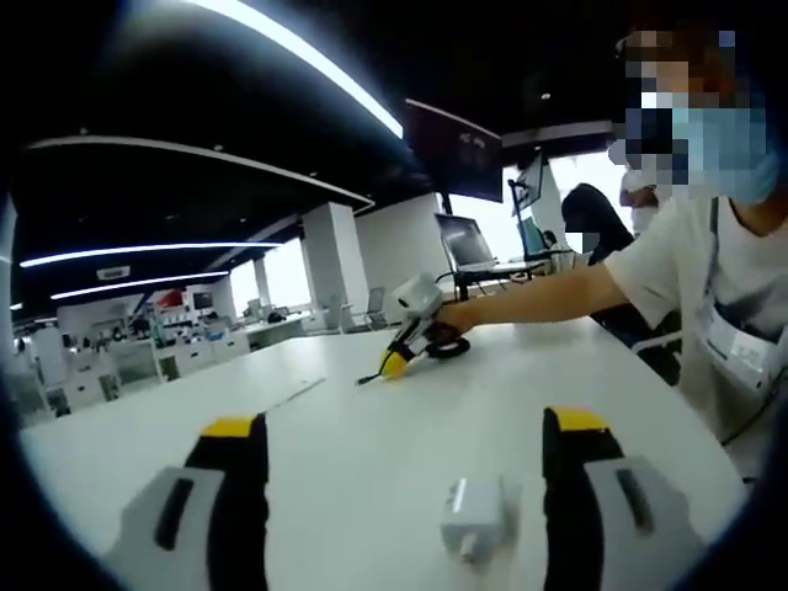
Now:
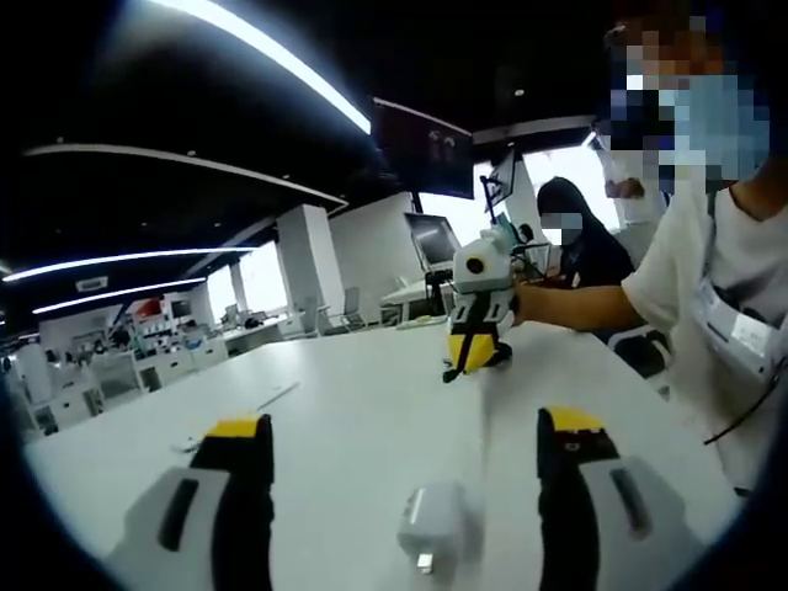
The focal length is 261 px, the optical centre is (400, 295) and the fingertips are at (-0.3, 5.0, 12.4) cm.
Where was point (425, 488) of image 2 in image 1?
[467, 478]
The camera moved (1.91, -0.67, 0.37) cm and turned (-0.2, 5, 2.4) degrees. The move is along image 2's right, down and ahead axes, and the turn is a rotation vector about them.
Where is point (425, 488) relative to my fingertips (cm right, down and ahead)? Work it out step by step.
In image 1: (467, 478)
Lens distortion: too large to triangulate
Estimated depth: about 13.7 cm
Right of the camera: about 1.7 cm
Down from the camera: about 12.8 cm
From the fingertips = (right, down, depth) - fingertips = (1.7, 12.8, 13.7) - (-0.3, 5.0, 12.4) = (2.0, 7.8, 1.3) cm
Between the fingers? no
